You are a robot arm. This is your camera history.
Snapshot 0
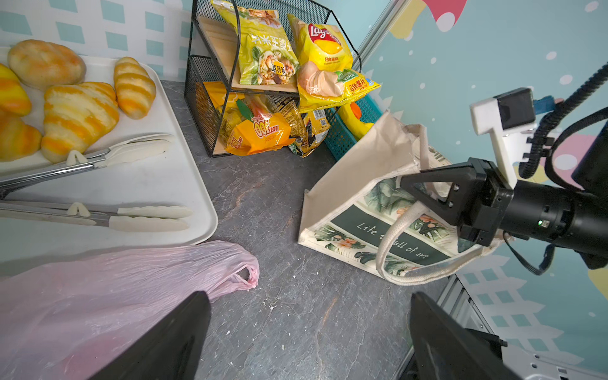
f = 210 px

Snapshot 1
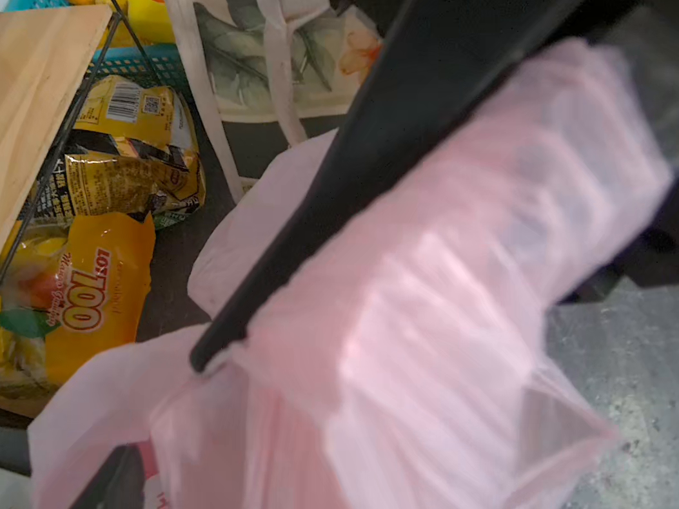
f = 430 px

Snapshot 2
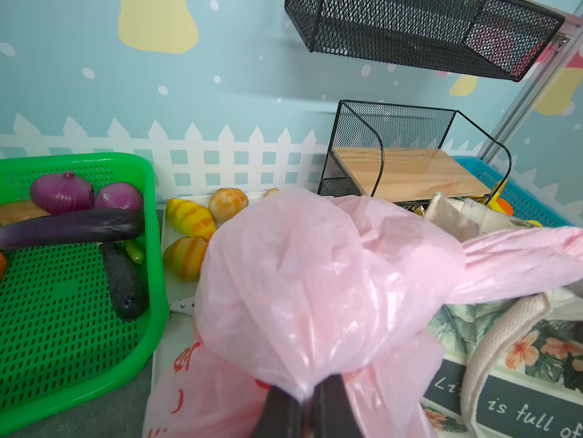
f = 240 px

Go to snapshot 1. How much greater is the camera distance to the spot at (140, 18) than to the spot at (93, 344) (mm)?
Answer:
About 59 mm further away.
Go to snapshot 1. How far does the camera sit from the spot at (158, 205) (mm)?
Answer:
Roughly 356 mm.
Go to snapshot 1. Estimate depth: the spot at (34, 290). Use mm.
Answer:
Approximately 289 mm.
